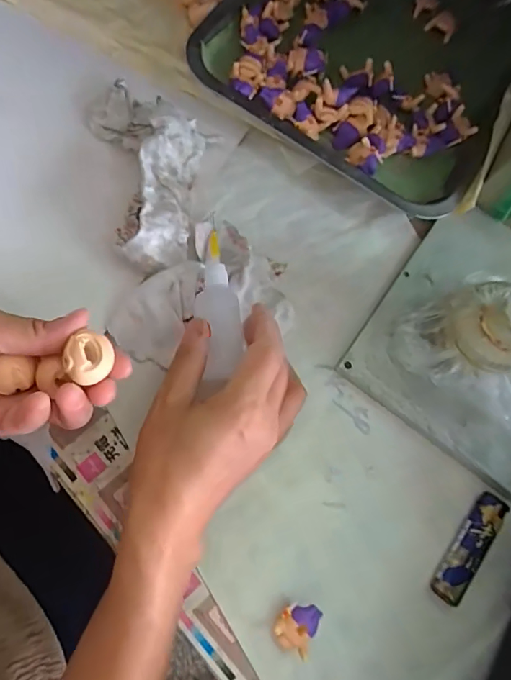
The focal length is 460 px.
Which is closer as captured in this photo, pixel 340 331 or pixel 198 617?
pixel 198 617

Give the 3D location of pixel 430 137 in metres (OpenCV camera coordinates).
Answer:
(0.148, -0.175, 0.416)

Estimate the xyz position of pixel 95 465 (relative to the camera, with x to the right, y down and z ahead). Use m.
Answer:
(-0.110, 0.085, 0.299)

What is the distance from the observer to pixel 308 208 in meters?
0.396

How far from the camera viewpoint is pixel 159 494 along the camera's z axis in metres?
0.243

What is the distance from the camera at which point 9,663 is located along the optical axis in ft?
0.997

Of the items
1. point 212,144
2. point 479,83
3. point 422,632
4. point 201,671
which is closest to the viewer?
point 422,632

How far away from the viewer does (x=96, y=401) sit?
0.244 m

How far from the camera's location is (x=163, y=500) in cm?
24.2

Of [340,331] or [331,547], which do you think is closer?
[331,547]

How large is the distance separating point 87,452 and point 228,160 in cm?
26.1

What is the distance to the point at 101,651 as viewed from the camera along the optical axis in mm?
239

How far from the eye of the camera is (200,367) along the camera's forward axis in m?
0.275

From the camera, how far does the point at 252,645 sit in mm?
290

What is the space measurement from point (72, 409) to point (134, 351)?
9.9cm

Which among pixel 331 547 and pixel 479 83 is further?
pixel 479 83

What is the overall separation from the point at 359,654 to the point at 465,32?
0.574 metres

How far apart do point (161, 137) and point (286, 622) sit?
0.350 metres

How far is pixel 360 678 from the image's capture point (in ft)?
0.967

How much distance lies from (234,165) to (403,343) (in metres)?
0.200

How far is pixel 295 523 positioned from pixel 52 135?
1.186 ft

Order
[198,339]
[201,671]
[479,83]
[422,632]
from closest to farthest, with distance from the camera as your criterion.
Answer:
[198,339] → [422,632] → [479,83] → [201,671]

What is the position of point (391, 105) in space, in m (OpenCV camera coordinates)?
(0.117, -0.208, 0.422)
